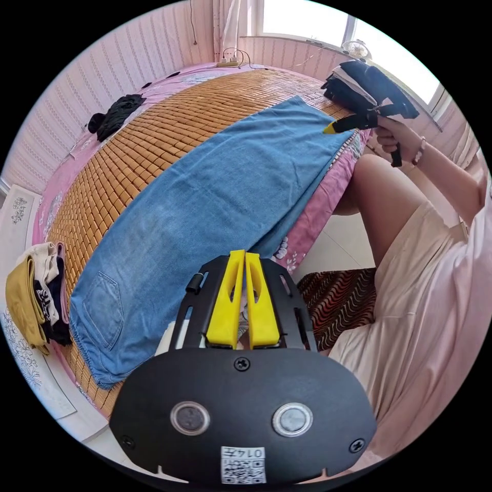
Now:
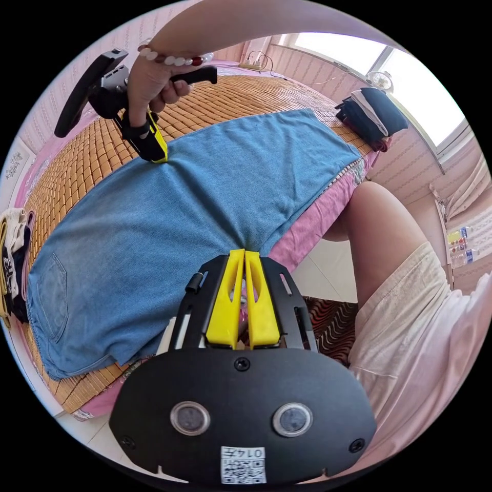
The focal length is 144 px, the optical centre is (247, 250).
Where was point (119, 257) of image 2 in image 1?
[166, 256]
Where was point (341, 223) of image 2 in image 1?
[349, 197]
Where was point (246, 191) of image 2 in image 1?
[259, 185]
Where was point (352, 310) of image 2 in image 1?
[371, 274]
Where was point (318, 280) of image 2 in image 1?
[340, 255]
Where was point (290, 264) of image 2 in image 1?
[308, 240]
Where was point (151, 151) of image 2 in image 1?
moved
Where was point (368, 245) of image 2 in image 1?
[374, 212]
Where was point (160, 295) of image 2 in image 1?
hidden
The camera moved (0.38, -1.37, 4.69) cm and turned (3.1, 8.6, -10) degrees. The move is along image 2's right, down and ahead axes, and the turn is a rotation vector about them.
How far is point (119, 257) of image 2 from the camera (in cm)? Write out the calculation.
Same point in image 1: (166, 256)
Lens distortion: too large to triangulate
Estimated depth ≈ 14.1 cm
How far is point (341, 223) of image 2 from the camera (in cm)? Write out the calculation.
Same point in image 1: (349, 197)
Lens distortion: too large to triangulate
Estimated depth ≈ 36.9 cm
